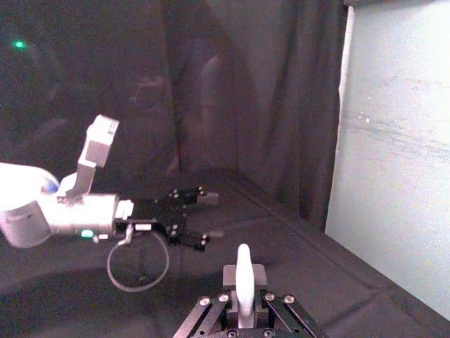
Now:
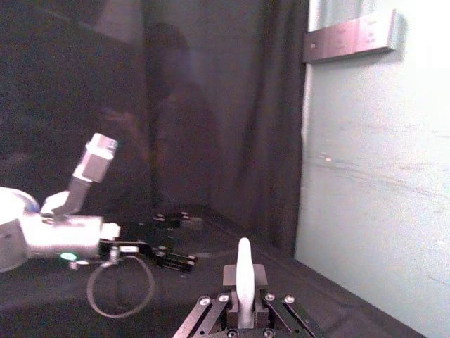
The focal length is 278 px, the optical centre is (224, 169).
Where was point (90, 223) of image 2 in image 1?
[104, 202]
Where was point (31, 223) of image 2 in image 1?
[48, 204]
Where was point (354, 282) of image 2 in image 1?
[387, 251]
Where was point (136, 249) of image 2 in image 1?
[150, 227]
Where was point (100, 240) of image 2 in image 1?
[115, 219]
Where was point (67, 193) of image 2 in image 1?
[76, 176]
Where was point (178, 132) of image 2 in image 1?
[202, 94]
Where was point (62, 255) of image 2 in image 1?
[82, 232]
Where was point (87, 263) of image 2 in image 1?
[107, 237]
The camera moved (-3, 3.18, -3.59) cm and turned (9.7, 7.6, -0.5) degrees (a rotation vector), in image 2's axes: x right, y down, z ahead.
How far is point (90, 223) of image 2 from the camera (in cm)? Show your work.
Match in image 1: (104, 202)
Lens distortion: small
Corrected for the turn = (104, 202) rotated by (-9.7, -7.6, 0.5) degrees = (51, 254)
Shift in x = 51 - 90 = -39 px
Pixels from centre = 51 - 224 = -173 px
Depth = (focal length * move right - pixels from centre * move ahead) / shift = (278 * (-3) - (-173) * (-3.59)) / (-39) = (-834 - 621.07) / (-39) = -1455.07 / (-39) = 37.3 cm
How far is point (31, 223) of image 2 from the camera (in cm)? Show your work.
Match in image 1: (48, 204)
Lens distortion: small
Corrected for the turn = (48, 204) rotated by (-9.7, -7.6, 0.5) degrees = (-18, 258)
Shift in x = -18 - 31 = -49 px
Pixels from centre = -18 - 224 = -242 px
Depth = (focal length * move right - pixels from centre * move ahead) / shift = (278 * (-3) - (-242) * (-3.59)) / (-49) = (-834 - 868.78) / (-49) = -1702.78 / (-49) = 34.8 cm
